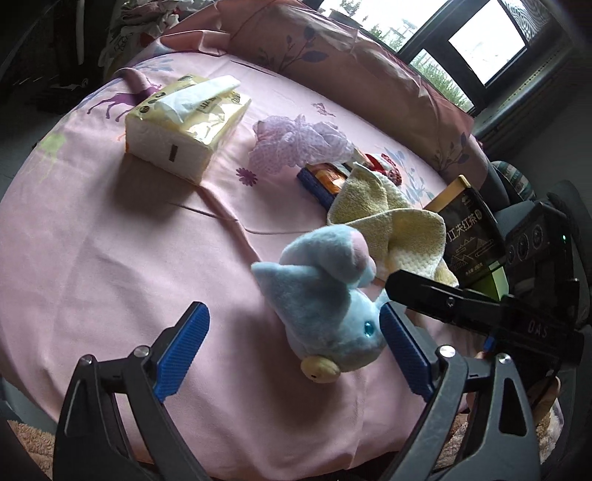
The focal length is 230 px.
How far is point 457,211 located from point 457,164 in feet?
1.642

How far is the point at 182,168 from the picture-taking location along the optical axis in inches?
6.87

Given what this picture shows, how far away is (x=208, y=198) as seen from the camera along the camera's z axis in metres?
0.191

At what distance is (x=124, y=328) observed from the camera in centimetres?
10.8

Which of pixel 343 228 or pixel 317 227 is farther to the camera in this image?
pixel 317 227

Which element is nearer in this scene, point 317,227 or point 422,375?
point 422,375

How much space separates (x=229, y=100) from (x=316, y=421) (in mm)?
305

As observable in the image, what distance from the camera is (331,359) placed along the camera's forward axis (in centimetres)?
12.1

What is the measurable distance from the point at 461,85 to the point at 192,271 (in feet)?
5.472

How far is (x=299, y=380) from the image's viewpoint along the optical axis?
0.147 m

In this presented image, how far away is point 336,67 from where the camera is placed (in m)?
0.440

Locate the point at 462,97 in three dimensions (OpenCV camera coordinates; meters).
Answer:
(1.123, -0.985, 0.986)

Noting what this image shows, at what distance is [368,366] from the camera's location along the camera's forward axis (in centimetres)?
17.9

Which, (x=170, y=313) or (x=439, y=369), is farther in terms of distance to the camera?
(x=170, y=313)

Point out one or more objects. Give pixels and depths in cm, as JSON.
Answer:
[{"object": "bed", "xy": [110, 259], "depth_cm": 12.2}]

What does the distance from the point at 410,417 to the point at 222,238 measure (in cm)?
26.7

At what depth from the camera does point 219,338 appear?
0.457 ft

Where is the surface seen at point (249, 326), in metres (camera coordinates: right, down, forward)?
(-0.034, 0.061, 0.154)
